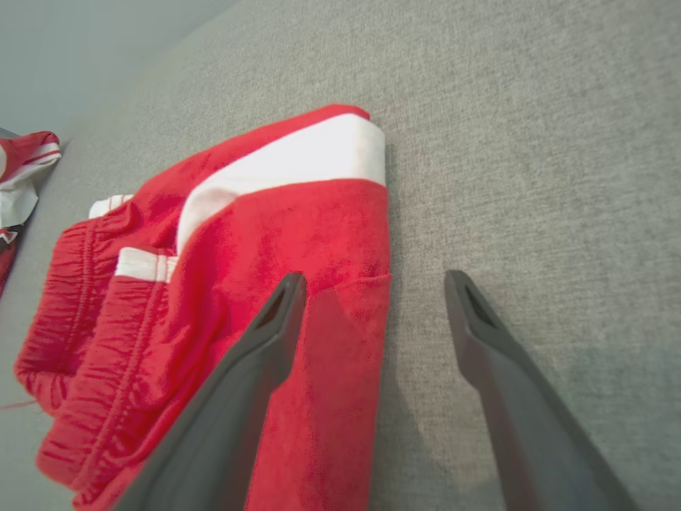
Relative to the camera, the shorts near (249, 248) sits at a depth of 12.9 cm.
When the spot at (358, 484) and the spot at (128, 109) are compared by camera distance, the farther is the spot at (128, 109).
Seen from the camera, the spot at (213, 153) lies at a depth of 15.1 cm.
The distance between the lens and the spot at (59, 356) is 14.6 cm.
